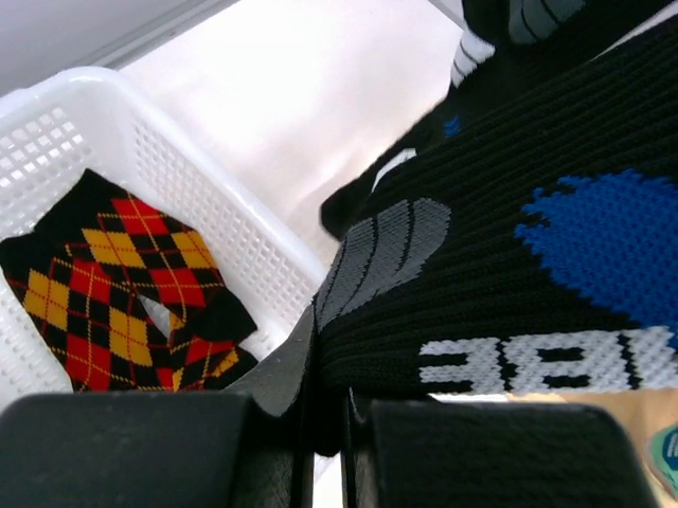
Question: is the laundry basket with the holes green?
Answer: no, it's white

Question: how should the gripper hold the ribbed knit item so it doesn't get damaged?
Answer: pinch it gently, don't yank it

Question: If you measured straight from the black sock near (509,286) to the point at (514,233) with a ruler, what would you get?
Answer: 0.5 inches

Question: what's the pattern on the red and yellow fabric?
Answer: argyle

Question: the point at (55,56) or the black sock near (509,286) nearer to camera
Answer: the black sock near (509,286)

